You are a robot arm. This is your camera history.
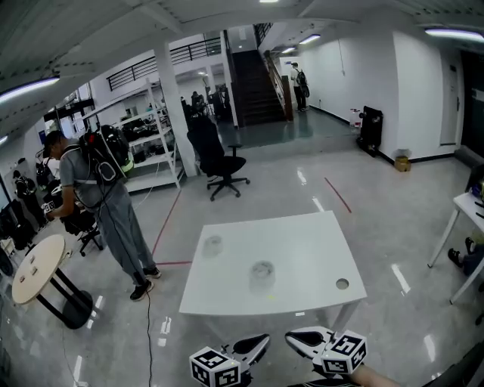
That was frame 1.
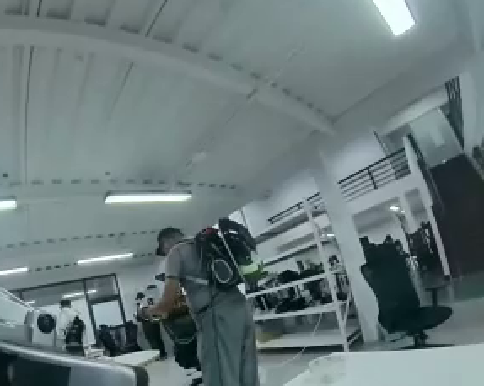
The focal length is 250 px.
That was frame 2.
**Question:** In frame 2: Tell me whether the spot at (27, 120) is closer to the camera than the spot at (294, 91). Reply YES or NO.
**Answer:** YES

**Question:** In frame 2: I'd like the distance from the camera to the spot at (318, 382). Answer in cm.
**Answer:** 46 centimetres

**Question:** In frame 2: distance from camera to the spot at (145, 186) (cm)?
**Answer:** 277 centimetres

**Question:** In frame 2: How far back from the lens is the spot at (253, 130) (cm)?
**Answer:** 264 centimetres

